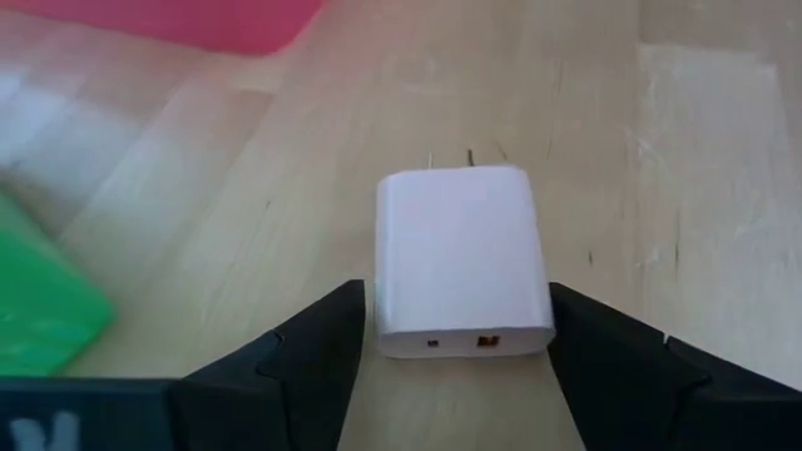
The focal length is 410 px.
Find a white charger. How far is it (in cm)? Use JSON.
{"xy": [464, 301], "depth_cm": 9.2}
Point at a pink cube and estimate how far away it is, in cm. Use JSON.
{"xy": [229, 25], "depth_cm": 17.1}
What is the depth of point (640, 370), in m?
0.061
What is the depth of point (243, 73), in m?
0.177
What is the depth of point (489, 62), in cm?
16.7
